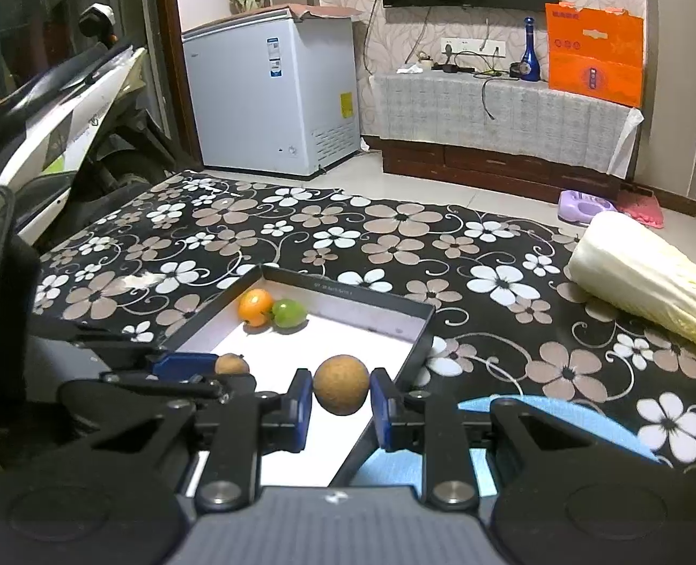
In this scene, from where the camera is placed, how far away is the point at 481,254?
43.8 centimetres

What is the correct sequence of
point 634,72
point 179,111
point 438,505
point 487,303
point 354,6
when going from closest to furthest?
point 438,505 → point 487,303 → point 634,72 → point 354,6 → point 179,111

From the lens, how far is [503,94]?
1.44 metres

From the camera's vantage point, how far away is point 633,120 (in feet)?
3.83

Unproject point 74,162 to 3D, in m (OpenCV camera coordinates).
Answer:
(-0.812, -0.357, 0.943)

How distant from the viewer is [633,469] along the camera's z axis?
0.171 feet

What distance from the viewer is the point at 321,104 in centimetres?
188.6

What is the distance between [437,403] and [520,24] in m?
2.12

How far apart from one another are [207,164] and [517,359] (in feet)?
7.67

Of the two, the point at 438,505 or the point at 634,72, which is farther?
the point at 634,72

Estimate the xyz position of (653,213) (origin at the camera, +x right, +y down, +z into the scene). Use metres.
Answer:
(1.412, -0.317, 1.420)

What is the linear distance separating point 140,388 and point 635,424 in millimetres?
326

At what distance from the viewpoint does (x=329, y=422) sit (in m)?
0.27

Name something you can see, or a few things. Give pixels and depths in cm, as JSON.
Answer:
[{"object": "black-rimmed white-floored cardboard box", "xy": [364, 297], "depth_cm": 32.9}, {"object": "round green fruit", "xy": [289, 313], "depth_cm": 34.3}, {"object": "smaller brown fruit", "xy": [231, 365], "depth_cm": 24.6}, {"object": "pale napa cabbage", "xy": [654, 283], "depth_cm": 28.6}, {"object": "black floral-clothed worktop", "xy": [493, 273], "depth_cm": 40.5}, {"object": "round brown rough-skinned fruit", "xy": [341, 384], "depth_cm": 13.6}]

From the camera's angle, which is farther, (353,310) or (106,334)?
(353,310)

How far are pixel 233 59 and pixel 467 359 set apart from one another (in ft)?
6.58

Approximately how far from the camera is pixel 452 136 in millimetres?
1680

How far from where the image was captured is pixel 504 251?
44.1 centimetres
